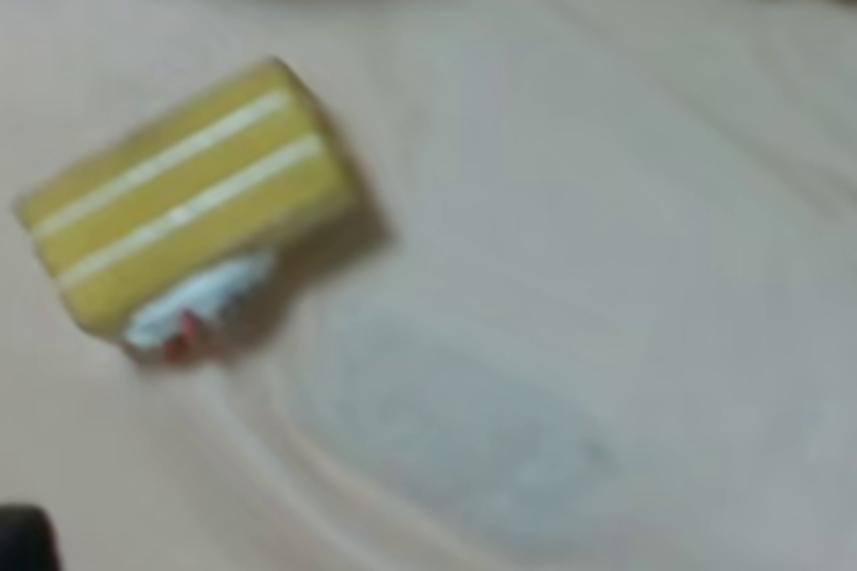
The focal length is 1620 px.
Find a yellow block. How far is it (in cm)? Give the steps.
Position in the image: (241, 172)
Opposite edges: (49, 271), (327, 128)
Size in pixels = sqrt((327 - 49)^2 + (271 - 128)^2) = 313 px
True size: about 6.4 cm
Distance from the camera = focal length * true size / size in pixels = 1620 * 6.4 / 313 = 33.1 cm
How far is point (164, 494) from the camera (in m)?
0.356
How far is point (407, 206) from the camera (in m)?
0.367
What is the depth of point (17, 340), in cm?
36.3
